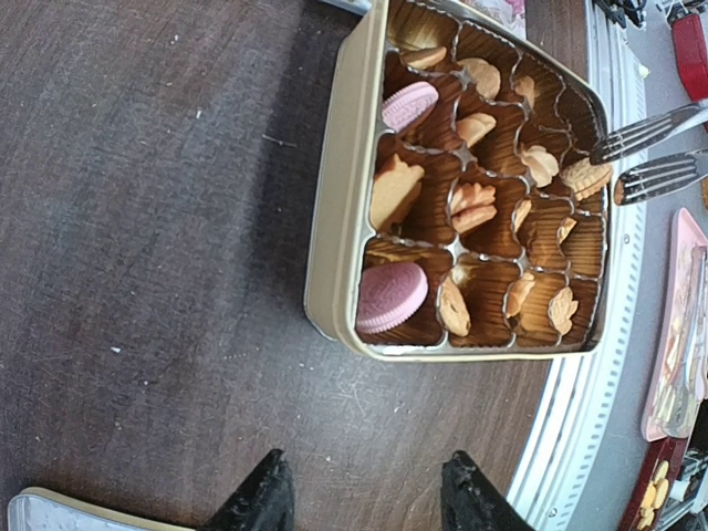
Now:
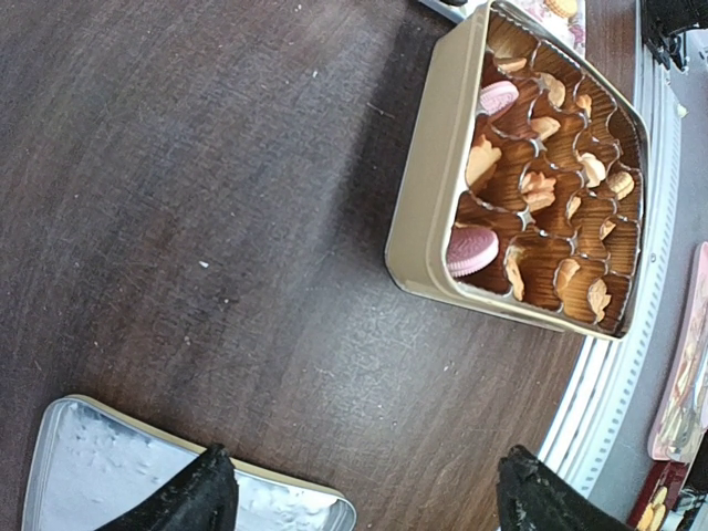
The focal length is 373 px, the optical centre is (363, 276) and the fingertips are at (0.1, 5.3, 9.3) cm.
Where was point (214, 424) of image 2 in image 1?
[164, 499]
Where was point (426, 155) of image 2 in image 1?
[332, 190]
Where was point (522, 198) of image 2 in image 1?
[451, 223]
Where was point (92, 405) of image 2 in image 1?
[48, 496]
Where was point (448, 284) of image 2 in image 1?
[363, 352]
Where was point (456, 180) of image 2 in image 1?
[354, 231]
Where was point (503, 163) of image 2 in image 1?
[430, 177]
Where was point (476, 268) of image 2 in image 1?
[399, 320]
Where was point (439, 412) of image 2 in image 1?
[396, 453]
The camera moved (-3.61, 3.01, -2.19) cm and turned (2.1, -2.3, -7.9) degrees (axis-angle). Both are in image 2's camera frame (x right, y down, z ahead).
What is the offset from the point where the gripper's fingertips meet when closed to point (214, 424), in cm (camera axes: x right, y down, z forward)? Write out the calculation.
Match in image 1: (164, 499)
Lens distortion: too large to triangulate
Depth by eye ~ 17.7 cm
Right of the camera ~ -7.9 cm
Down from the camera ~ 7.8 cm
Offset = (right, down, depth) - fingertips = (-7.9, 7.8, 17.7) - (0.1, 5.3, 9.3) = (-8.0, 2.5, 8.4) cm
Is that point where the fingertips would close? no
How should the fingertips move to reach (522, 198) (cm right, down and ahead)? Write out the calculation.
Match in image 1: (451, 223)
Lens distortion: too large to triangulate
Depth by eye ~ 18.2 cm
Right of the camera ~ 8.4 cm
Down from the camera ~ -4.1 cm
Offset = (right, down, depth) - fingertips = (8.4, -4.1, 18.2) - (0.1, 5.3, 9.3) = (8.3, -9.4, 8.9) cm
Is that point where the fingertips would close? no
